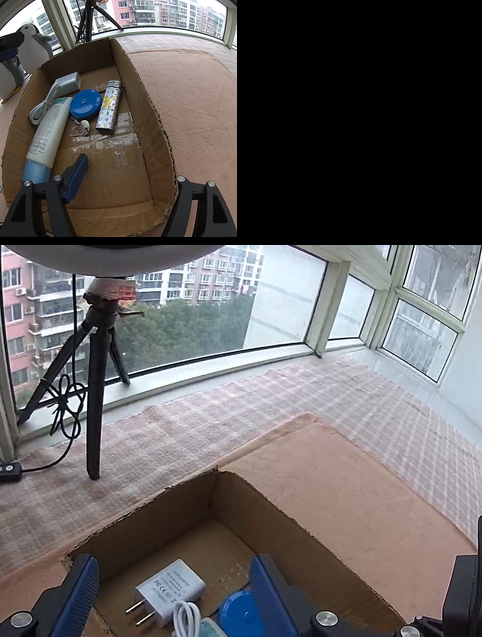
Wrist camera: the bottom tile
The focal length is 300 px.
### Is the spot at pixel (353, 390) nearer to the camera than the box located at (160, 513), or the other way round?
The box located at (160, 513), it seems.

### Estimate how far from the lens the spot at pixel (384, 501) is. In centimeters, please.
Approximately 40.1 cm.

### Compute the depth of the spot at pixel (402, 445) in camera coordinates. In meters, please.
Its depth is about 0.578 m.

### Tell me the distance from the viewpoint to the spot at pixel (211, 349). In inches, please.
It's roughly 23.1 in from the lens.

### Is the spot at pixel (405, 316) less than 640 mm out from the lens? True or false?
false

